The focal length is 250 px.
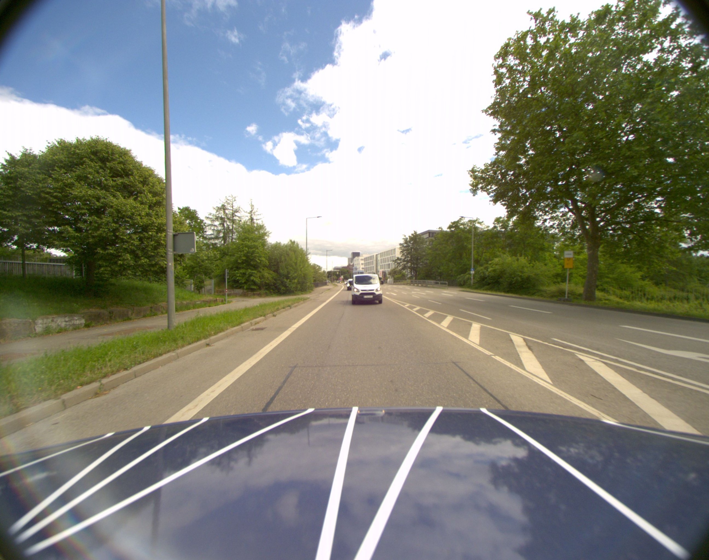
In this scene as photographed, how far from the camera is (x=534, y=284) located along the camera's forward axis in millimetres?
25548

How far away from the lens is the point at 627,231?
1357 cm

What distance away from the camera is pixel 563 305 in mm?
14190

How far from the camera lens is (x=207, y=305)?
1886 cm

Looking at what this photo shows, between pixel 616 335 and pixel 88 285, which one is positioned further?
pixel 88 285

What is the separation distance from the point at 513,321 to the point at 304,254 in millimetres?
26661

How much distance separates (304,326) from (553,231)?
64.7 ft

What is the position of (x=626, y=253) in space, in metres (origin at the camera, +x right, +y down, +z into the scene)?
(16.79, -1.81, 15.46)

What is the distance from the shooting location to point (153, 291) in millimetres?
16331

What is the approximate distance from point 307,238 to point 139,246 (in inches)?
934

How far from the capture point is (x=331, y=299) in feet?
71.2

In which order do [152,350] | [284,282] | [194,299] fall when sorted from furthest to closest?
[284,282]
[194,299]
[152,350]

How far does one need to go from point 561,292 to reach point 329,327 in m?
23.0

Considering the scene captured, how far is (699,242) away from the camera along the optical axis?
39.9 feet

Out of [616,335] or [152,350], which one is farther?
[616,335]

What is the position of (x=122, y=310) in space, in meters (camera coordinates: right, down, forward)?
(-11.90, 1.41, 12.71)

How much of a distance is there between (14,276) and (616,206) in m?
32.0

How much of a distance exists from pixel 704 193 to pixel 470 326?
11.5m

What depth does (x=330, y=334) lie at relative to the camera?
7.87 m

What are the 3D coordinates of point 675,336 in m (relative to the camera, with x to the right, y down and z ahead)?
(9.01, 1.51, 7.02)

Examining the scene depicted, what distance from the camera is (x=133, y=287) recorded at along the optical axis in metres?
15.5

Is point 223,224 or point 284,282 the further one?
point 223,224

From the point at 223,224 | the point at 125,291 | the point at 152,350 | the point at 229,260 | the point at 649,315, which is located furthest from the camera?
the point at 223,224
